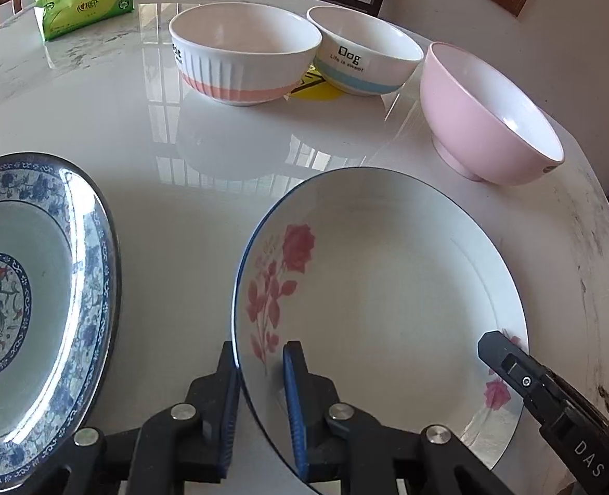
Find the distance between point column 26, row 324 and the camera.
Looks like 10.7 centimetres.
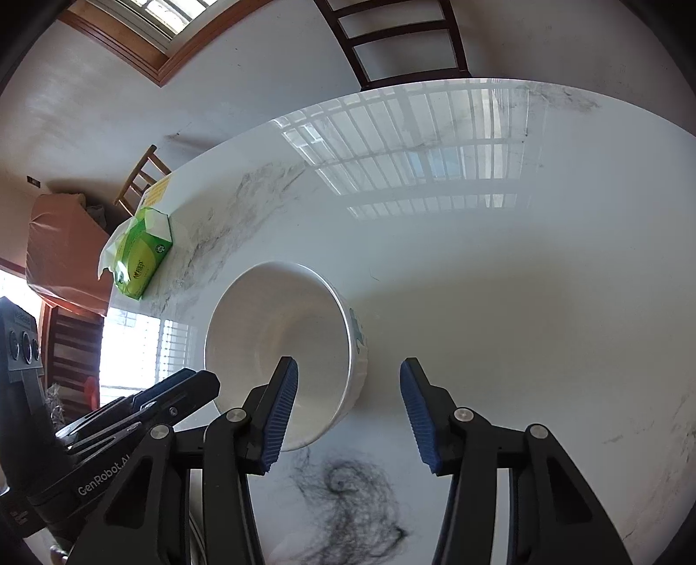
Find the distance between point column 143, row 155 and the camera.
Looks like 89.8 centimetres.
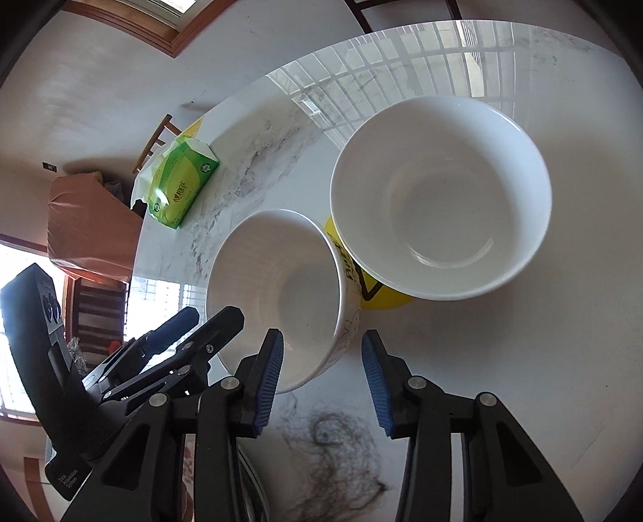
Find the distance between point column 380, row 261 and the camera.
Looks like 12.0 centimetres.
